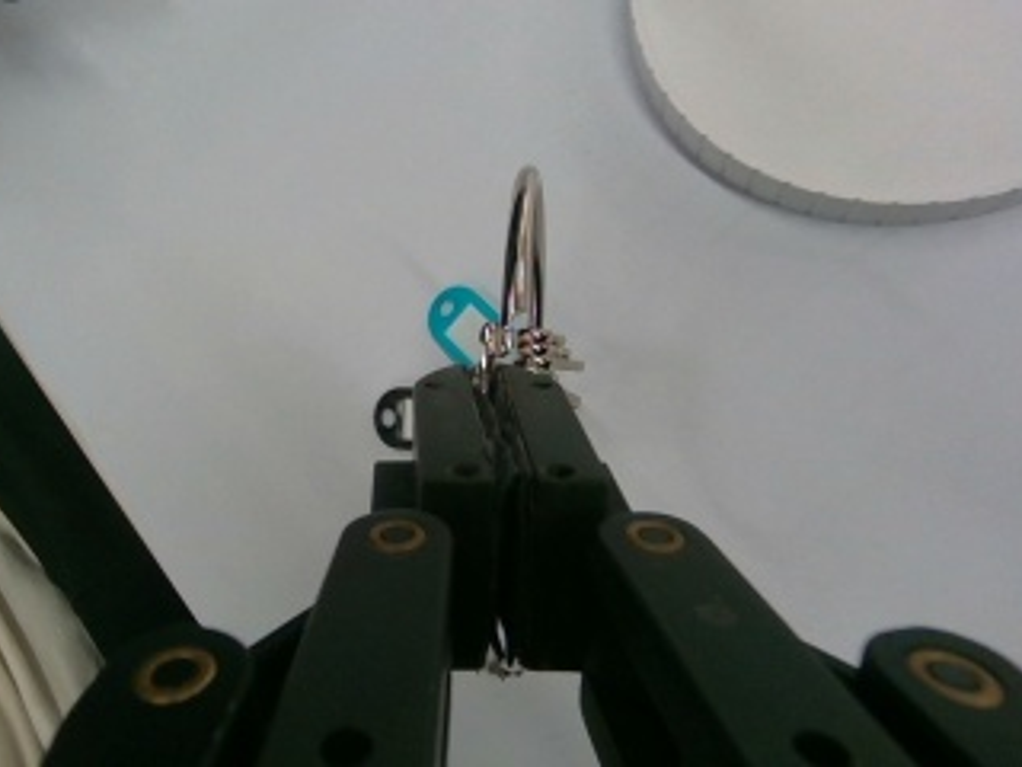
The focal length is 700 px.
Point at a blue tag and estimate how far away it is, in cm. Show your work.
Position in the image: (461, 311)
Edges: (447, 348), (473, 293)
Apparent size = sqrt((473 - 447)**2 + (348 - 293)**2) = 61 px
Physical size ~ 2.2 cm
Distance from the camera = focal length * physical size / apparent size = 700 * 2.2 / 61 = 25.2 cm
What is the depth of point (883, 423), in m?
0.21
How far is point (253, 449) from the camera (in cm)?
26.7
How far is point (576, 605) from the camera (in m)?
0.08
